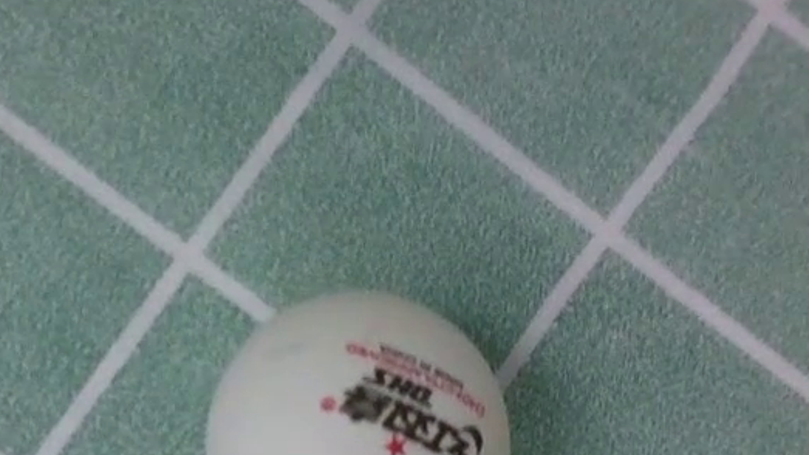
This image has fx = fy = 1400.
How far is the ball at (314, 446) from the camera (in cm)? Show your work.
Physical span ≈ 3.8 cm
Endpoints: (206, 446), (508, 446)
Span in the image = 508 - 206 = 302 px
Depth = focal length · physical span / span in the image = 1400 · 3.8 / 302 = 17.6 cm
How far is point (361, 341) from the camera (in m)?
0.17
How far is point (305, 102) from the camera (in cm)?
20.0
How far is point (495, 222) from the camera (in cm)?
20.5
